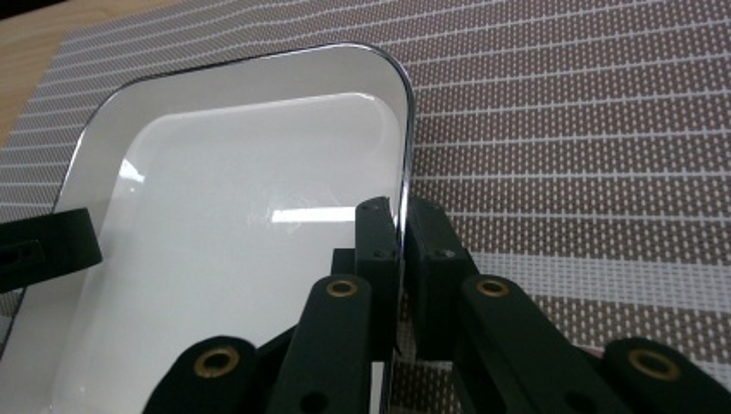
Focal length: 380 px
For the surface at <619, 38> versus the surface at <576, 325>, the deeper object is the surface at <619, 38>.
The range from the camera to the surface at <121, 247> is 16cm.
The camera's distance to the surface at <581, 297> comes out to 10cm.
